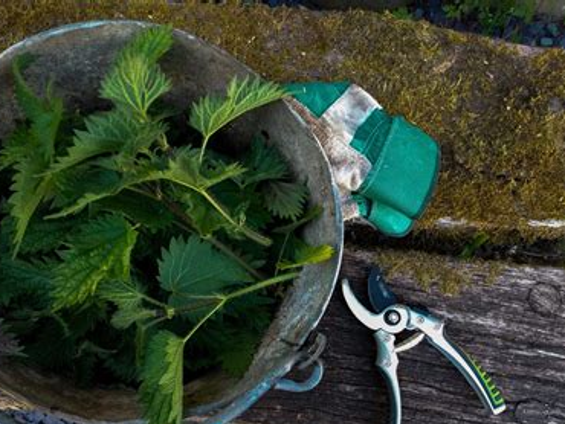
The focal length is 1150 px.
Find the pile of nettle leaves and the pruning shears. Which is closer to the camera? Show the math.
Pile of nettle leaves: at (130, 235), depth ≈ 82.4 cm
Pruning shears: at (425, 328), depth ≈ 105.9 cm
Depths: 82.4 < 105.9
Closer to the camera: pile of nettle leaves
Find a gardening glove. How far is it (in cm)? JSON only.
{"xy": [370, 154], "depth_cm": 103.9}
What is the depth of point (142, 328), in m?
0.888
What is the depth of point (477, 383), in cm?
106.3
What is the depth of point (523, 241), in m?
1.131
